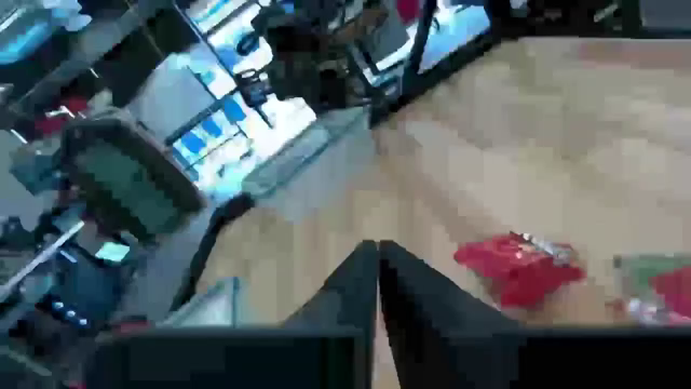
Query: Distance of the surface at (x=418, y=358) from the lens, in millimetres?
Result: 68mm.
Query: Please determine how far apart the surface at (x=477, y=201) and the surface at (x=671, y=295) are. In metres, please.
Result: 0.177m.
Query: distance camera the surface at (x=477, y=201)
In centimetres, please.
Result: 35.6cm.
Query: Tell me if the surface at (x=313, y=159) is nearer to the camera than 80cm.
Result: Yes.
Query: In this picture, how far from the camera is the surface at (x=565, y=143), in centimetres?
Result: 34.9cm.
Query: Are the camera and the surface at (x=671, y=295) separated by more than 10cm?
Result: Yes.
